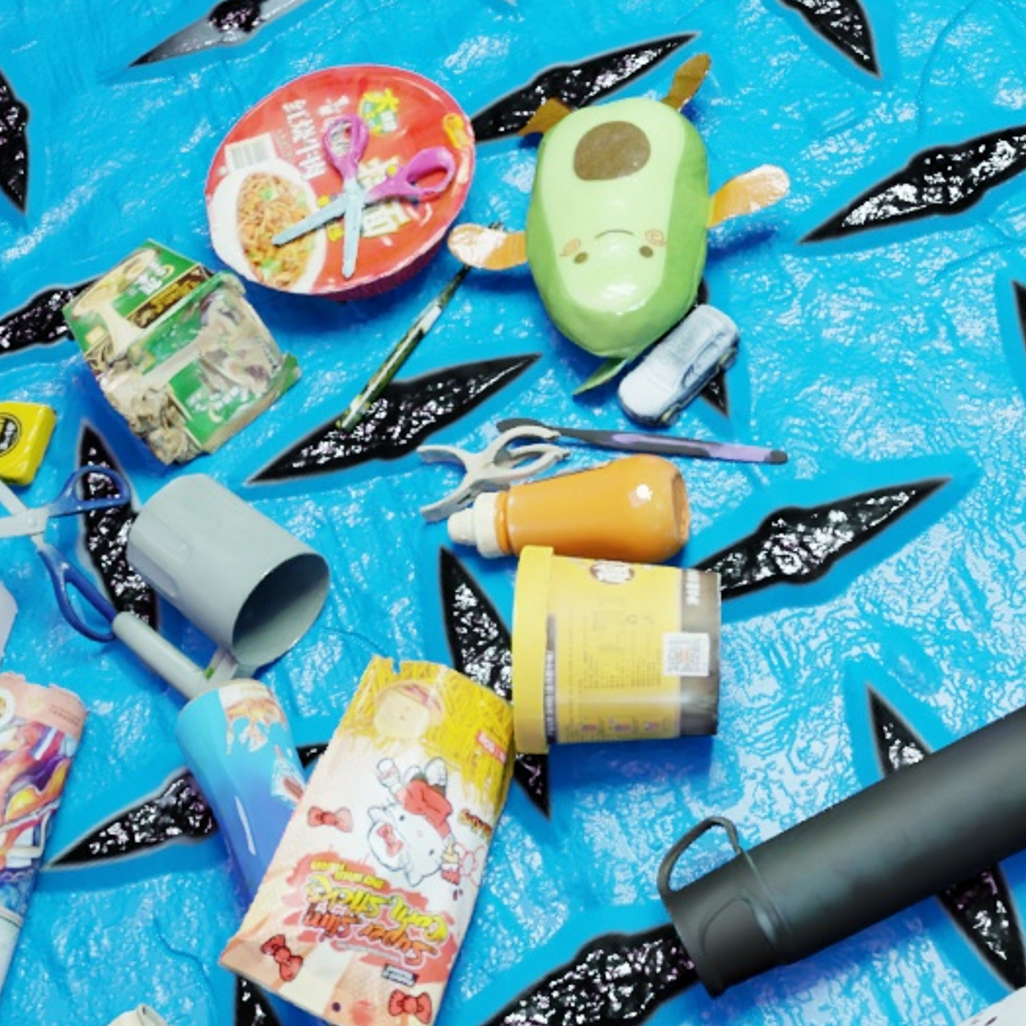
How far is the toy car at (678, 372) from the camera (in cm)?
114.7
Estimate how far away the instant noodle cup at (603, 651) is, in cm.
102.3
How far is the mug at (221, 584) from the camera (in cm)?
112.1
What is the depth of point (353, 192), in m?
1.192
